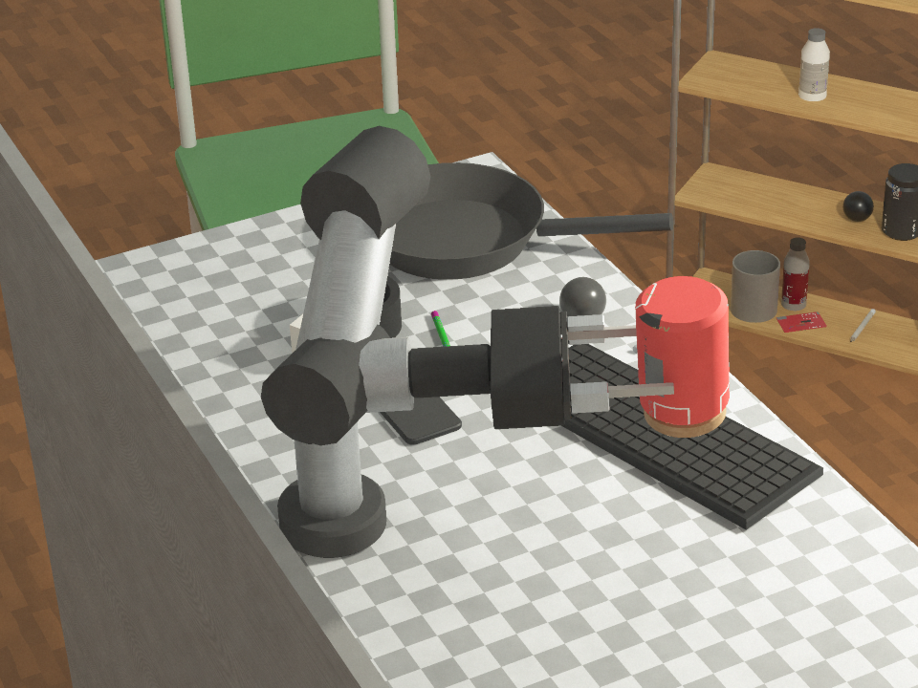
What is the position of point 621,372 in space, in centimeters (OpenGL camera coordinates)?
(18.7, -3.2, -247.3)

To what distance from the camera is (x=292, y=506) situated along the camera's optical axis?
2256 mm

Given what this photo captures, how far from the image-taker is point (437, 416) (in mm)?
2427

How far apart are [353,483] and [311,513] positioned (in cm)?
5.7

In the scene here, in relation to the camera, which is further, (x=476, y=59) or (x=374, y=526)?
(x=476, y=59)

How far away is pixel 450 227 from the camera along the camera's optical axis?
2773 millimetres

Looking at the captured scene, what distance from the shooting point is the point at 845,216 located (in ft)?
13.15

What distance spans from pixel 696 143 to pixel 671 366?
9.602ft

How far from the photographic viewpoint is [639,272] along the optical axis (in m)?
4.34

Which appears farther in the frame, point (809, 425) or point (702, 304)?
point (809, 425)

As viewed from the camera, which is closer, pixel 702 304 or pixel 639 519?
pixel 702 304

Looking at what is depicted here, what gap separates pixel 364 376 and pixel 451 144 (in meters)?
2.91

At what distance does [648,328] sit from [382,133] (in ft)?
1.07

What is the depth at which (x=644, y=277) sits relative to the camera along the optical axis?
4324mm

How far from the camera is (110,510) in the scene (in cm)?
246.8

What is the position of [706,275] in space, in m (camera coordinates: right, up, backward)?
(0.495, 0.137, -4.303)

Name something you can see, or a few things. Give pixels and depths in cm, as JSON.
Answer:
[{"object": "ball", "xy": [582, 297], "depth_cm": 255.0}, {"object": "pan", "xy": [488, 223], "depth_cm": 278.0}]

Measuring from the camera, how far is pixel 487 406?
245.3cm
